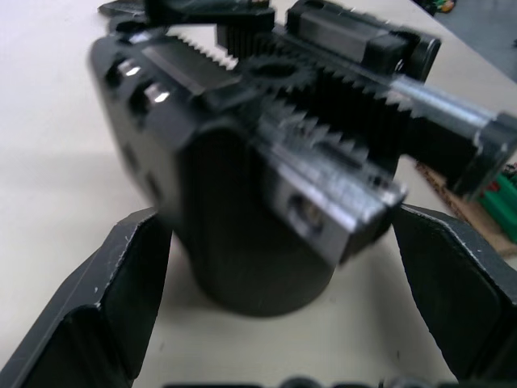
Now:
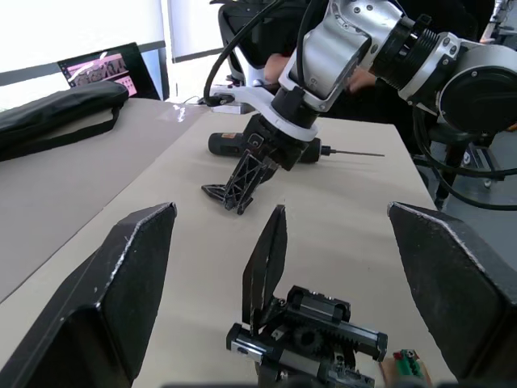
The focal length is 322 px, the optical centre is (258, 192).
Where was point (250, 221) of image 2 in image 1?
hidden
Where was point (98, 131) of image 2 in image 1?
out of view
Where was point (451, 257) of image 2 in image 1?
on the gripper
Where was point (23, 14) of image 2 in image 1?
out of view
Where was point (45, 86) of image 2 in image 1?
out of view
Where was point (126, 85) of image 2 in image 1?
out of view
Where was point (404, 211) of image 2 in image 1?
on the gripper
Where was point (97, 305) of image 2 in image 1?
on the gripper
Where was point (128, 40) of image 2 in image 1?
out of view
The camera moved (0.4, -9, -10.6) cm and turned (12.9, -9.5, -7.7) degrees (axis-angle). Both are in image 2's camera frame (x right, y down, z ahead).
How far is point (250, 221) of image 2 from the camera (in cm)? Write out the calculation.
Same point in image 1: hidden, so can't triangulate
Depth ≈ 35.5 cm
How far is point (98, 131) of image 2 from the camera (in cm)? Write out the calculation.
Same point in image 1: out of view, so can't triangulate
Depth ≈ 56.0 cm
